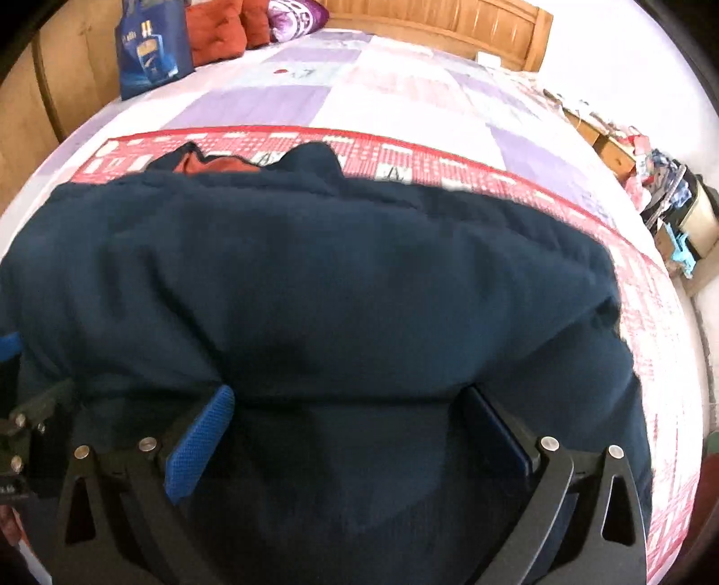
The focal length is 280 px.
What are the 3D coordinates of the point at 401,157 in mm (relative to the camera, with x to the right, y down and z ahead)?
(63, -191, 318)

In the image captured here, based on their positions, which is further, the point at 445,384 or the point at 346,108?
the point at 346,108

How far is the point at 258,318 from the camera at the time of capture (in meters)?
0.103

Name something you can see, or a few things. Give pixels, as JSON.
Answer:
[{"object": "collar", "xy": [310, 155]}]

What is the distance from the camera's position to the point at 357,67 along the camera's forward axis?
1.880ft

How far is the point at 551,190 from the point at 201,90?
0.804 metres

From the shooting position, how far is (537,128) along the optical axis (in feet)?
1.764

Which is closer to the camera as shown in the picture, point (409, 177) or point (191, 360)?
point (191, 360)

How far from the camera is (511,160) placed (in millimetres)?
373

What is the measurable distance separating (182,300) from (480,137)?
53.1 centimetres

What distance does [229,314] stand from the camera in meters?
0.103

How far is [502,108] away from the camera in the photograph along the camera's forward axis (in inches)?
21.93

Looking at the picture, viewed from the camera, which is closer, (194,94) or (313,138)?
(313,138)

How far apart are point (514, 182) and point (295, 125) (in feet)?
1.112

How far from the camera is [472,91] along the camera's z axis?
0.599 m

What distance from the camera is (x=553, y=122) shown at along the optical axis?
0.659 m

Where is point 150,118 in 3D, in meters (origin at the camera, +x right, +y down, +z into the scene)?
(-0.457, -0.421, 0.386)

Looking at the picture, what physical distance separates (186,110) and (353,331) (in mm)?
612
